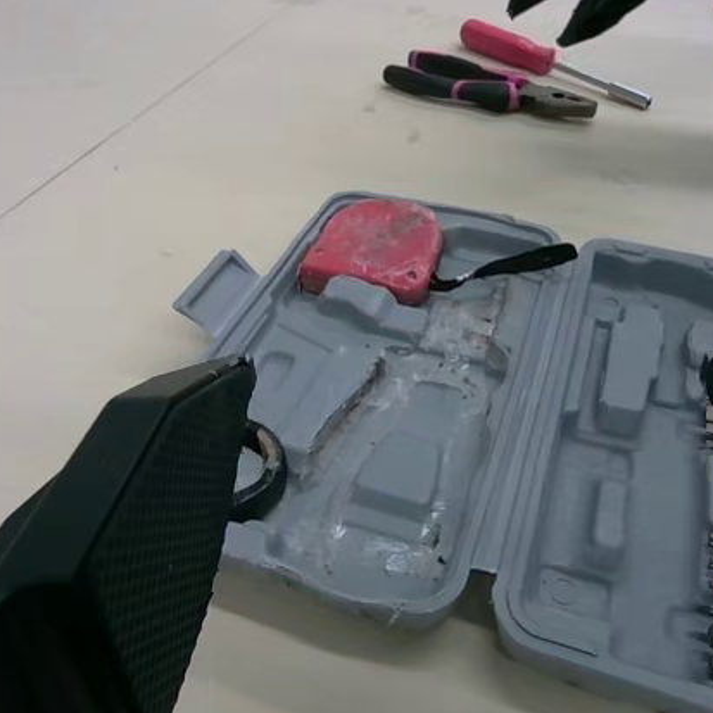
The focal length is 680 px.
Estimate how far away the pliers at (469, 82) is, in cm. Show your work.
Actual size: about 15.6 cm
Edges: (388, 65), (596, 110)
Apparent size = sqrt((596 - 388)^2 + (110 - 65)^2) = 213 px
Distance from the camera = focal length * actual size / apparent size = 680 * 15.6 / 213 = 49.8 cm
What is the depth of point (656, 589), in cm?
20.4
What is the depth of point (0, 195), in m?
0.385
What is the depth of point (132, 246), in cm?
34.9
